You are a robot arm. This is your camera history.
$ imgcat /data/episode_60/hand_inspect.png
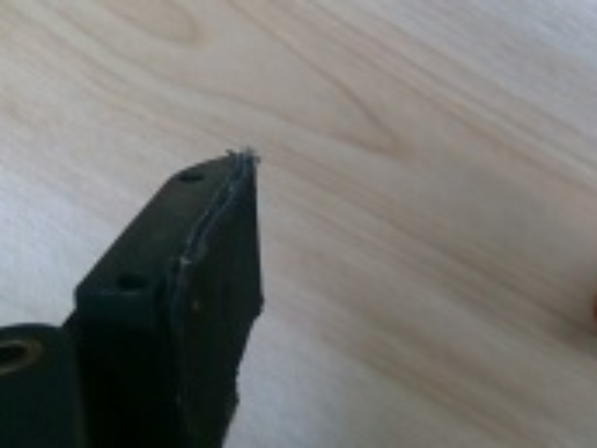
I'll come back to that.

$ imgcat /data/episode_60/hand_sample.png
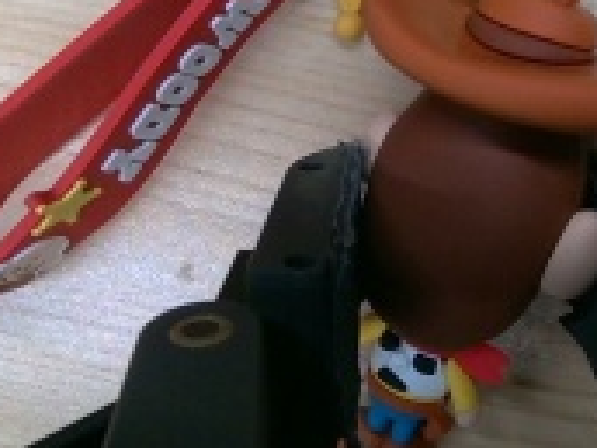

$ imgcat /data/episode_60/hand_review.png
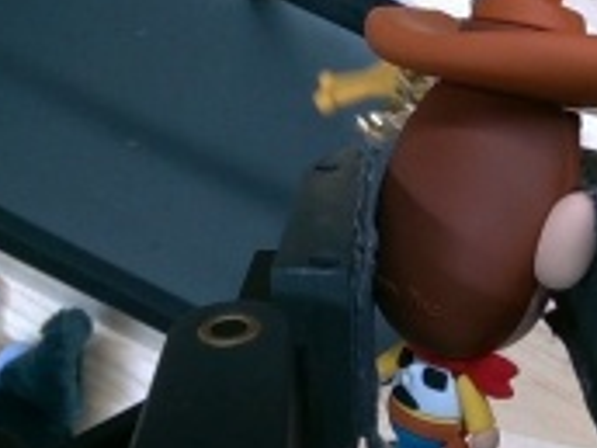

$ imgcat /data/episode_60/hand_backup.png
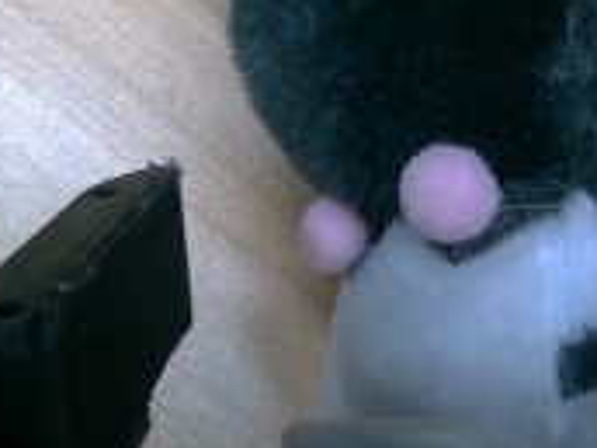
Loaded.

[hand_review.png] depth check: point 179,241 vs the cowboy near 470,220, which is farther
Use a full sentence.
In terms of distance to the camera, between point 179,241 and the cowboy near 470,220 the larger belongs to point 179,241.

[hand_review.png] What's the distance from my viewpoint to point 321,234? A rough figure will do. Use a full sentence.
Seen from the camera, point 321,234 lies at a depth of 0.08 m.

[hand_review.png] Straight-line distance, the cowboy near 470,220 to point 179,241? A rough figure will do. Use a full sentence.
distance from the cowboy near 470,220 to point 179,241 is roughly 0.24 m

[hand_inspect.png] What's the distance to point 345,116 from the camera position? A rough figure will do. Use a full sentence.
The z-distance from the camera to point 345,116 is 0.16 m.

